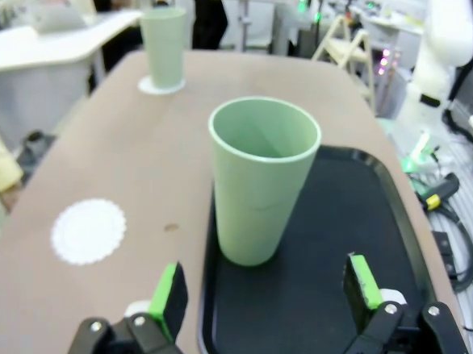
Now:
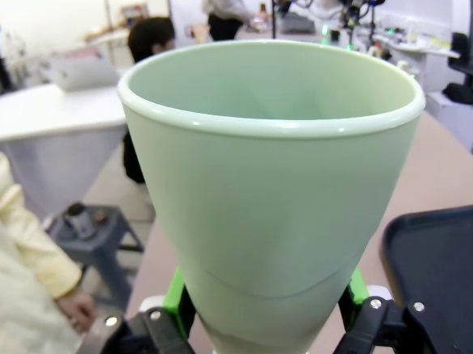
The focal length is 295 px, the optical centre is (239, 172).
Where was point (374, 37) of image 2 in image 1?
[350, 8]
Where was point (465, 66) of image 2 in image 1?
hidden
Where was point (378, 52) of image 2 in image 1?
[345, 21]
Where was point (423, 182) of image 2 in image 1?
hidden
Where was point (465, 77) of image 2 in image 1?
hidden
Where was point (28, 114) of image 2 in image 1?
[4, 52]
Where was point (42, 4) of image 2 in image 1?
out of view
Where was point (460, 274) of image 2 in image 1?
hidden
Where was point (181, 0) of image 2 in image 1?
out of view
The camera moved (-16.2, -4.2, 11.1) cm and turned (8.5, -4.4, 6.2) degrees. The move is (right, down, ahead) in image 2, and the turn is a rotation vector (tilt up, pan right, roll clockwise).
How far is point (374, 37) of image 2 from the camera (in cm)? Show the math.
Match in image 1: (350, 8)
Lens distortion: too large to triangulate
Depth by eye ≈ 203.0 cm
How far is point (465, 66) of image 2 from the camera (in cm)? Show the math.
Match in image 1: hidden, so can't triangulate
Depth by eye ≈ 216.0 cm
